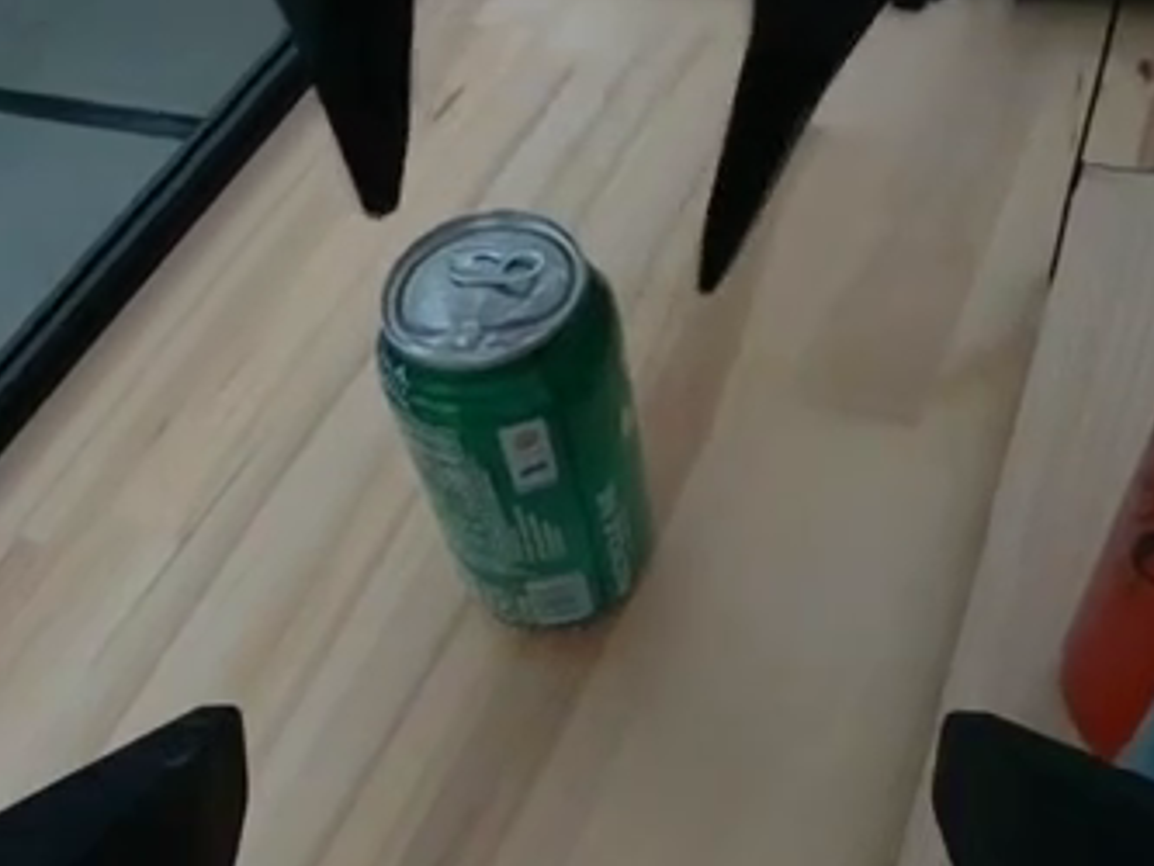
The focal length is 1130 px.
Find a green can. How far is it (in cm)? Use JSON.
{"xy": [504, 372], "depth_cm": 27.2}
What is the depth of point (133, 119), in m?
2.144
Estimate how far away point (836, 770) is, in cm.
32.0
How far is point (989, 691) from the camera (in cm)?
27.8
